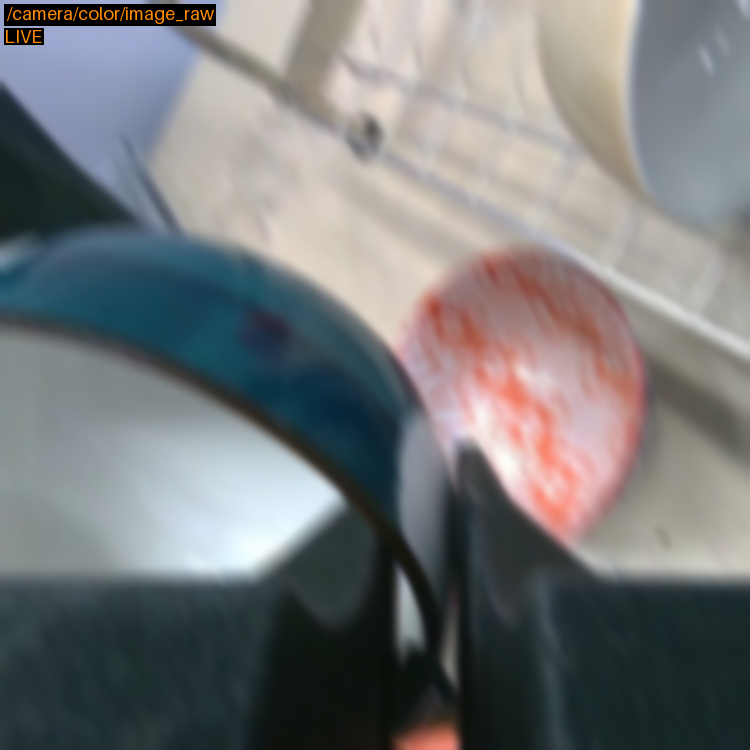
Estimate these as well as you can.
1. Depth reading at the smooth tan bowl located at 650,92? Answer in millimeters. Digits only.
160
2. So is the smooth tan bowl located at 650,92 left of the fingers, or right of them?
right
